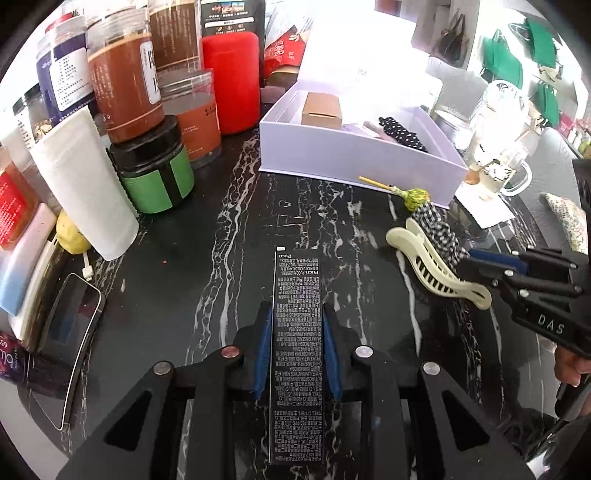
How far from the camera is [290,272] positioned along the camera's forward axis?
12.0cm

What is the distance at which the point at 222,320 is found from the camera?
0.14 metres

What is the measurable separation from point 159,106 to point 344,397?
0.23m

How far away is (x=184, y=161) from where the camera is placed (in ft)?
0.59

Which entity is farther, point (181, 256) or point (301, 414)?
point (181, 256)

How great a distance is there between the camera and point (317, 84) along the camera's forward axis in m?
0.31

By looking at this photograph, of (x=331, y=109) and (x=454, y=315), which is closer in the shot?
(x=454, y=315)

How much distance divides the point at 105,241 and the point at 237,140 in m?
0.21

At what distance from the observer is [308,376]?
9.5 cm

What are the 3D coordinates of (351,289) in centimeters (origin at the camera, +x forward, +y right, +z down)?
(15.8, 4.1, 2.8)

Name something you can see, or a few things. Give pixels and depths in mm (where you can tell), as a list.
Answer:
- white pouch [85,185]
- long black carton [298,355]: 100 mm
- black marble bench [207,229]: 184 mm
- phone [70,343]

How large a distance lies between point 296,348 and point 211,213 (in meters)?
0.14

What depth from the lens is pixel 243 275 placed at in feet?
0.53

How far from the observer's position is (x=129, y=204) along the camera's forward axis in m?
0.17

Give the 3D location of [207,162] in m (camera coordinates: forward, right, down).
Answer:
(0.240, -0.103, -0.103)

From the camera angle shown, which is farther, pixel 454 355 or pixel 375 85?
pixel 375 85

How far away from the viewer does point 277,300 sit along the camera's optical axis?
0.11 m

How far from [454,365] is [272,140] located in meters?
0.25
